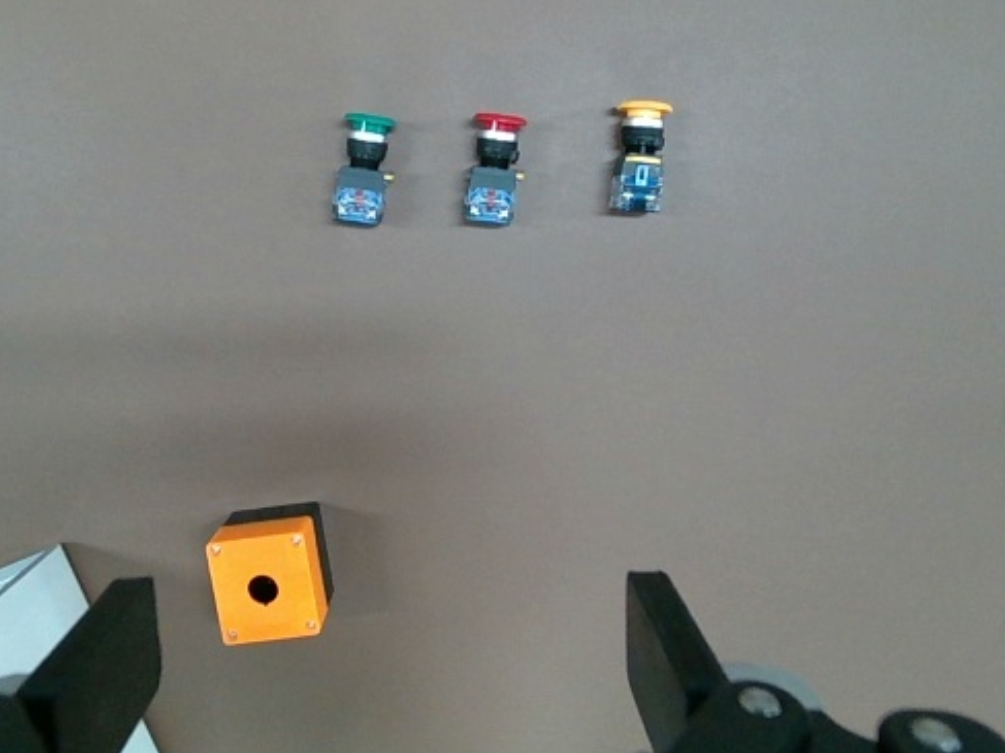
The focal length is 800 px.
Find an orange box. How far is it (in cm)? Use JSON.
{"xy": [267, 553], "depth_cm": 56.8}
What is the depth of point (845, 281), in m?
0.595
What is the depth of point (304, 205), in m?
0.601
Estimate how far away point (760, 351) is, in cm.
60.3
